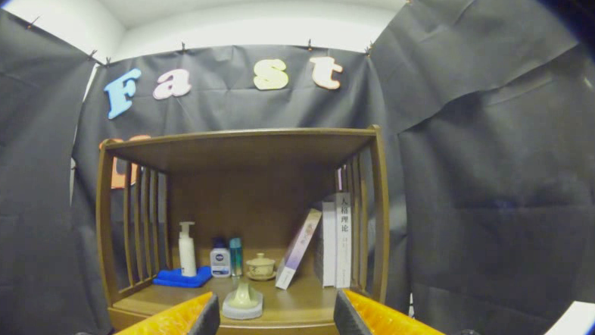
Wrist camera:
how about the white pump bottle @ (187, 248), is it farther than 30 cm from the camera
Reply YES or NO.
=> YES
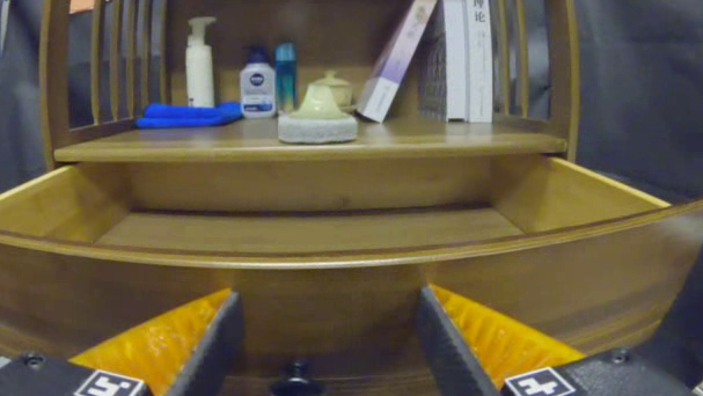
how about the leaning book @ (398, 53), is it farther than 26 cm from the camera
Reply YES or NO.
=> YES
